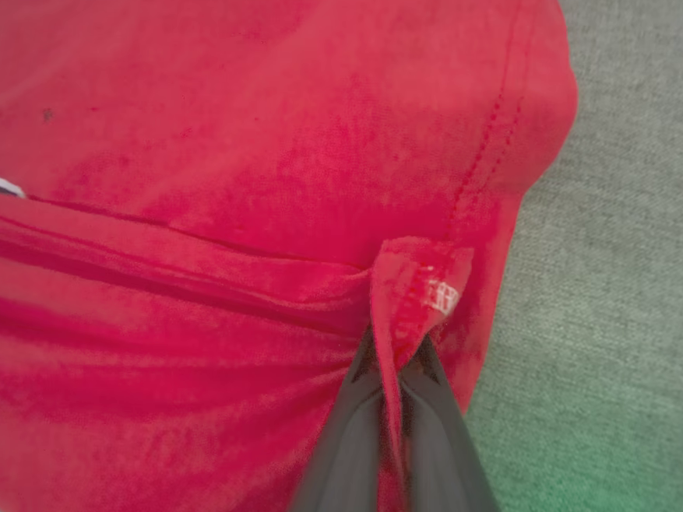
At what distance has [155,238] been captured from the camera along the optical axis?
107 millimetres

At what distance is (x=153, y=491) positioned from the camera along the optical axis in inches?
3.74

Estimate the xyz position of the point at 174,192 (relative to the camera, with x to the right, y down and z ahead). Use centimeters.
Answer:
(-4.5, -1.7, 11.1)

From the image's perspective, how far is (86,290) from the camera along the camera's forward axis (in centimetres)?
10.9

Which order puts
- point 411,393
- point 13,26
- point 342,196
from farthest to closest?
point 13,26 → point 342,196 → point 411,393

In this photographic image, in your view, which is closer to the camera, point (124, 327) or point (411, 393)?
point (411, 393)

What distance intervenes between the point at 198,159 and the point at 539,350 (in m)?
0.102

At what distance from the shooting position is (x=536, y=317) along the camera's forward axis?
0.088 metres

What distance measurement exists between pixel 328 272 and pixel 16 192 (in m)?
0.101

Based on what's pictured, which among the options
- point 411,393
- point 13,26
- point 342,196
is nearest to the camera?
point 411,393

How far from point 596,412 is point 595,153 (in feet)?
0.215

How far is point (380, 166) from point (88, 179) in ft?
0.281

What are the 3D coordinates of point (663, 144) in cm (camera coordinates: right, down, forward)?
(8.5, -3.0, 9.1)

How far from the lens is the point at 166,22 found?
12.9 cm

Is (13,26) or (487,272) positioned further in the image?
(13,26)

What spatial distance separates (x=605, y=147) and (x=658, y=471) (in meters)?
0.079

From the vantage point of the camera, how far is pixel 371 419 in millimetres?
68

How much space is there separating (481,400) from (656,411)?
0.039 meters

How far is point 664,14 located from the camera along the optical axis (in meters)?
0.102

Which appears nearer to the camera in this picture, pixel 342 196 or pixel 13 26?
pixel 342 196

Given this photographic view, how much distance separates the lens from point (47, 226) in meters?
0.115

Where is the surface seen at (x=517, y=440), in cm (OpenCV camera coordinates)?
(4.0, 4.2, 8.3)

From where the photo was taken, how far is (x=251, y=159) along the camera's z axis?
10.6 cm
